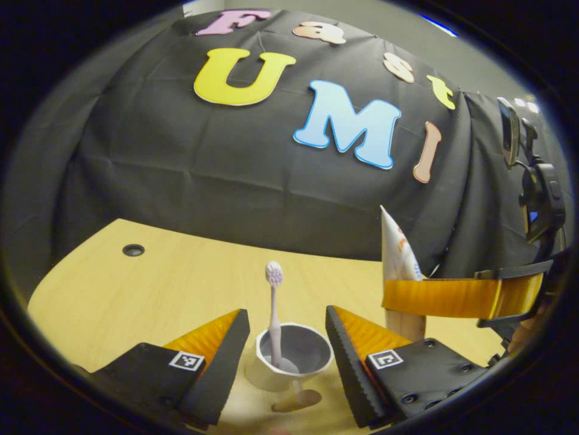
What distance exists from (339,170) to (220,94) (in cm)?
50.3

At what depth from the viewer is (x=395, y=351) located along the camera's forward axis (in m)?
0.062

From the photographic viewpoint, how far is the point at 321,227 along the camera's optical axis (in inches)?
27.83

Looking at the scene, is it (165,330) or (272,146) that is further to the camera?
(272,146)

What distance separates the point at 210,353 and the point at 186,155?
61.9cm

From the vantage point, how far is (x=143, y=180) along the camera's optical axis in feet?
1.685

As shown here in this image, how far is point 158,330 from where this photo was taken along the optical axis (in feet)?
0.661

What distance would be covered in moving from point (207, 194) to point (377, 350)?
0.627 m

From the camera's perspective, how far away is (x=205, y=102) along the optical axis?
0.475 meters

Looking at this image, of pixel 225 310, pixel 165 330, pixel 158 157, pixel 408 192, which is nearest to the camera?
pixel 165 330

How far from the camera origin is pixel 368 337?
0.087 m

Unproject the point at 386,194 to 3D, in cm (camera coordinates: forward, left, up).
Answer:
(71.1, -39.7, 10.9)

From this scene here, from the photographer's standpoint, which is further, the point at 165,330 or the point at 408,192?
the point at 408,192

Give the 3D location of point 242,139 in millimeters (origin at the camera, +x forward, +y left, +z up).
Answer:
(548, 144, 279)

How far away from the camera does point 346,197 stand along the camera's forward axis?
68.1 centimetres

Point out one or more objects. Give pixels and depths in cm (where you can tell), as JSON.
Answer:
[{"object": "wooden desktop", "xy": [167, 290], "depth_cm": 29.8}, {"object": "tube", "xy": [398, 254]}, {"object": "wooden handle", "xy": [297, 399]}, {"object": "pale pink toothbrush", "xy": [276, 332]}, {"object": "white cup", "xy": [294, 357]}]

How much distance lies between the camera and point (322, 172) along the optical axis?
2.076 feet

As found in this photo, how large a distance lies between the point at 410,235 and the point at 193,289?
0.932 meters
